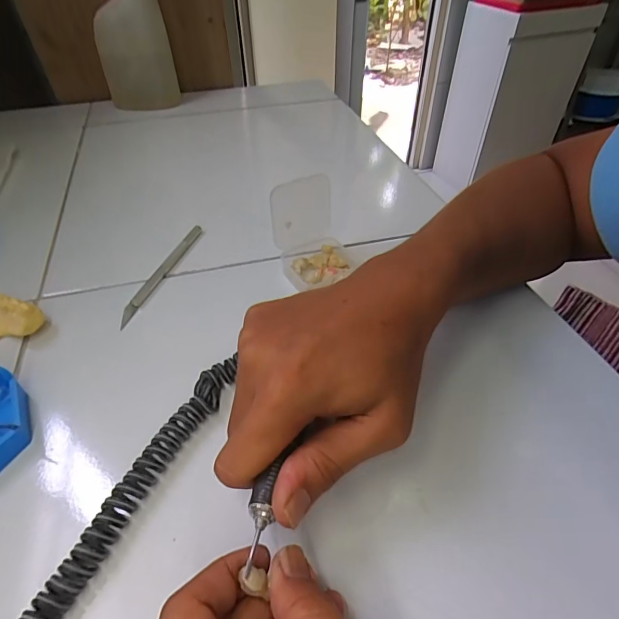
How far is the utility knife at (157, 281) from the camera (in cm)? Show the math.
Edges: (200, 227), (120, 323)
True size parallel to the image plane ≈ 11.0 cm
Size in pixels = √((200 - 120)² + (323 - 227)²) = 125 px
Focal length ≈ 410 px
Depth = focal length · true size / size in pixels = 410 · 11.0 / 125 = 36.1 cm
